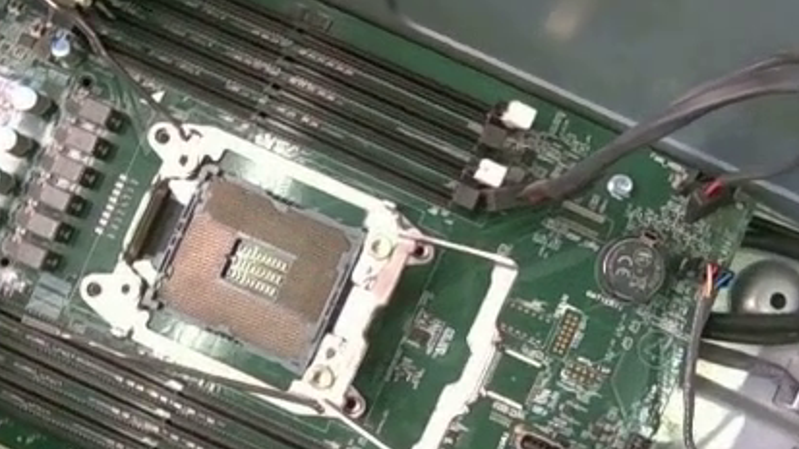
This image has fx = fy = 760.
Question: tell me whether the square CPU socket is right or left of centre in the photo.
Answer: left

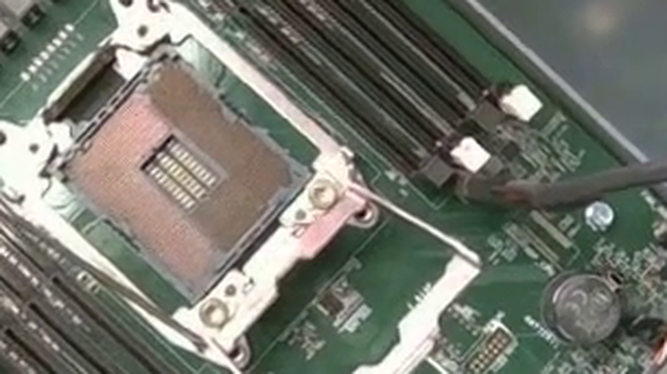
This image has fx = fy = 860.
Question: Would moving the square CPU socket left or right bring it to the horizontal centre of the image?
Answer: right

